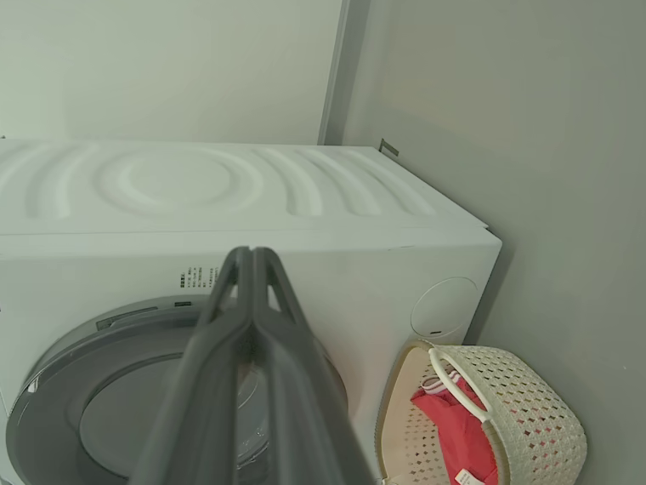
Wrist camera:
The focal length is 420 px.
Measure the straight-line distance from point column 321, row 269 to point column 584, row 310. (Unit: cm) 31.2 cm
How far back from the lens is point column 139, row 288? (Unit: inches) 19.0 in
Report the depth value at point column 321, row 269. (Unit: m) 0.540 m
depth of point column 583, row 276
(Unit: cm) 56.3 cm
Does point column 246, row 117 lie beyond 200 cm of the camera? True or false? false
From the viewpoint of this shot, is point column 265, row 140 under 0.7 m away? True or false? false
